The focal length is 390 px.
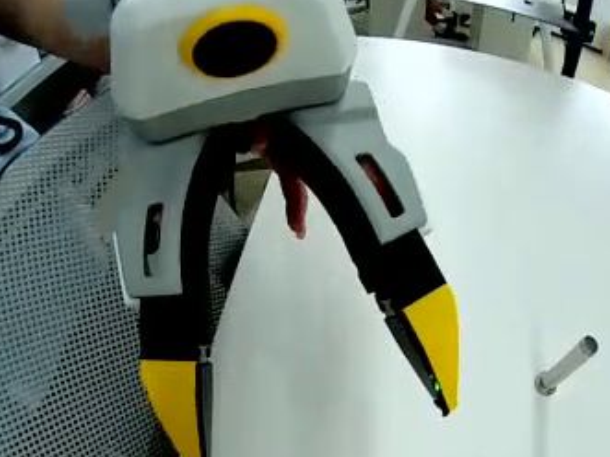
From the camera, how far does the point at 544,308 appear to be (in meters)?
0.25

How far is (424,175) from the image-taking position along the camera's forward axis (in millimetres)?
351

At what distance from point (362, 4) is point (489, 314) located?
3.58 metres

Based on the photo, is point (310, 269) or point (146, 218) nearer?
point (146, 218)

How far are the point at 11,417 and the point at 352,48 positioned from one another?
225 millimetres

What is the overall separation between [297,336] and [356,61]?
18.17 inches

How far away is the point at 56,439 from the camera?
0.524ft

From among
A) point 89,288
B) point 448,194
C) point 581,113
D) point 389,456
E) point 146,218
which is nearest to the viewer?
point 146,218

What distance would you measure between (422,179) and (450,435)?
22.8cm

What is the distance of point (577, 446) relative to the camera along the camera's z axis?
173mm

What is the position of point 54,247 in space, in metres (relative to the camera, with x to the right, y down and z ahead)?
(-0.143, 0.003, 0.192)

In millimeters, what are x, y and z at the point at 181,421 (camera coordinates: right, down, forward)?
(-42, 63, 114)

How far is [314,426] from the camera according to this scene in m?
0.20

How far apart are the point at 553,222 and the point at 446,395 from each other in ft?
0.88

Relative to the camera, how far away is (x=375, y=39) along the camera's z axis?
0.64 metres

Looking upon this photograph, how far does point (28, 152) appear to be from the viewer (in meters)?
0.18

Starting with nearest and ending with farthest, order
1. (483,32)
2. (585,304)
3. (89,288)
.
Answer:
1. (89,288)
2. (585,304)
3. (483,32)

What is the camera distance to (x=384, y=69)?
1.753 feet

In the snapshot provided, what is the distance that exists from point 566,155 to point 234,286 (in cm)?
40.7

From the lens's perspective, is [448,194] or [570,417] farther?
[448,194]

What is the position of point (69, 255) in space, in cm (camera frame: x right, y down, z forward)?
(-13.7, 0.8, 19.9)

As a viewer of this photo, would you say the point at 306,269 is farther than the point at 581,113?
No

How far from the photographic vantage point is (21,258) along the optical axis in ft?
0.57
